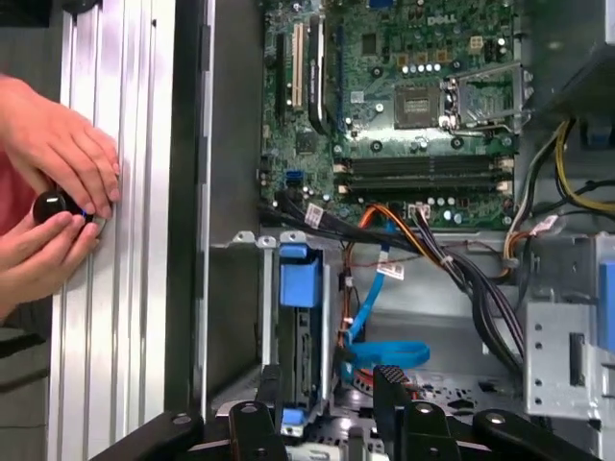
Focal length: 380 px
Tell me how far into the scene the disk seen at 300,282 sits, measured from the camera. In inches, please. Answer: Roughly 10 in
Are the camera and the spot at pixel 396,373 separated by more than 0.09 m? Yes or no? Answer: Yes
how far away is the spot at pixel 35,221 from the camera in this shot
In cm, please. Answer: Roughly 43 cm
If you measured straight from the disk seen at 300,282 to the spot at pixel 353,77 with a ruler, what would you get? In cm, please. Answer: Roughly 24 cm
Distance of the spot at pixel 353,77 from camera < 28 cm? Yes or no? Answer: No
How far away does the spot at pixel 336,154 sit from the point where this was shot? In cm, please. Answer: Roughly 38 cm
